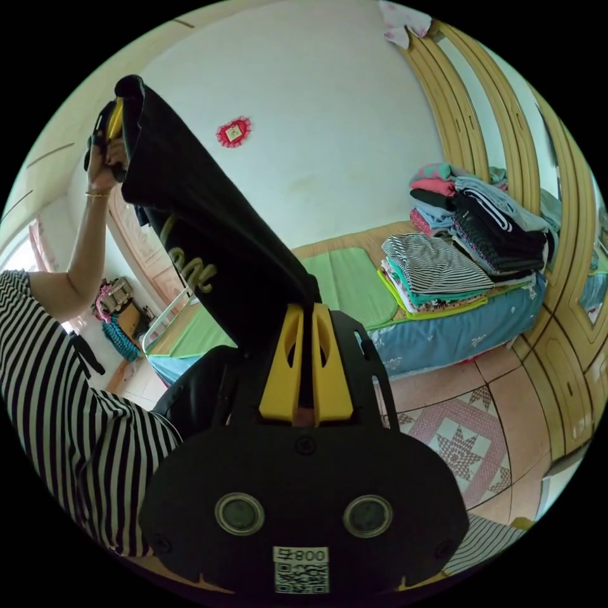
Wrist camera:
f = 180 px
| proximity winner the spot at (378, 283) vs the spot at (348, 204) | The spot at (378, 283). |
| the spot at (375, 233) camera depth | 1.76 m. |
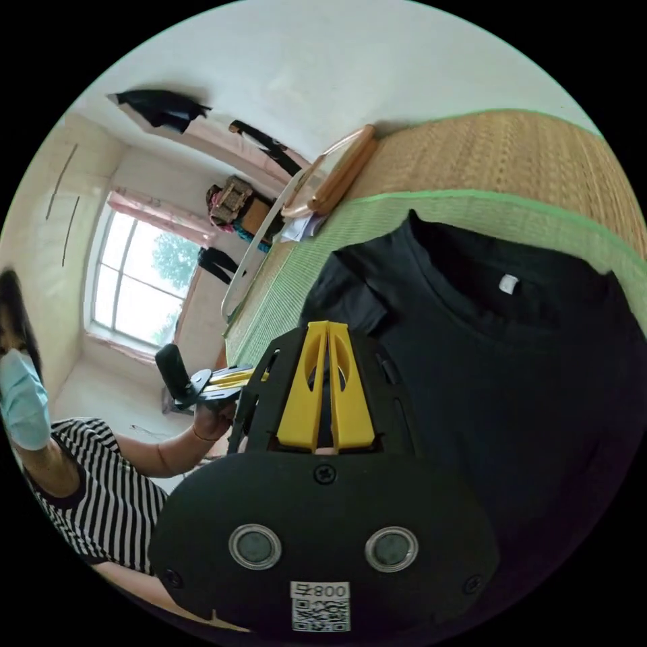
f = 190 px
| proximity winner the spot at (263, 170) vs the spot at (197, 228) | The spot at (263, 170). |
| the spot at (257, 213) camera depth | 2.60 m. |
